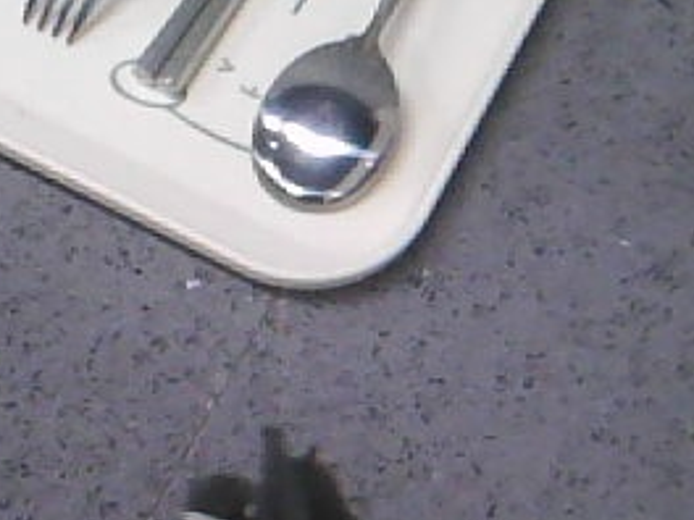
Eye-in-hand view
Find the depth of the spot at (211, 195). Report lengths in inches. 13.3 in
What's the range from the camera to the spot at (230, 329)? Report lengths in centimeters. 32.2 cm
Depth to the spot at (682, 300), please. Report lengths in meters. 0.337 m
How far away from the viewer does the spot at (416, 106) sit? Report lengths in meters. 0.356 m
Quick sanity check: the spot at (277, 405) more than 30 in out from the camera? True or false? False
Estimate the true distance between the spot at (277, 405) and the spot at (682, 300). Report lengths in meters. 0.107 m
